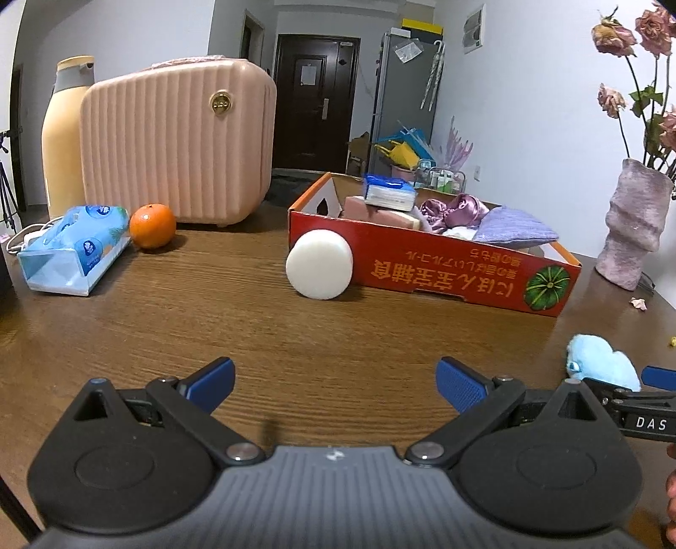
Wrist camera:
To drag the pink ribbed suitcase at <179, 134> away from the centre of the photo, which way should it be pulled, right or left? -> left
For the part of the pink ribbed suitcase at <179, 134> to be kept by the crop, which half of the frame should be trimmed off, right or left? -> right
